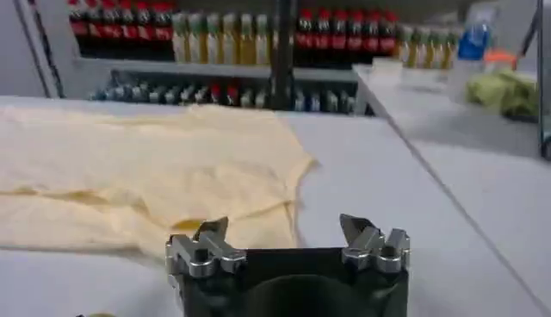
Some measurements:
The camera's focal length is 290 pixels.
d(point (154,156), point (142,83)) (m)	1.21
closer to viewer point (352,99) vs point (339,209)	point (339,209)
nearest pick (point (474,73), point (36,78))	point (474,73)
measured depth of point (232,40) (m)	1.23
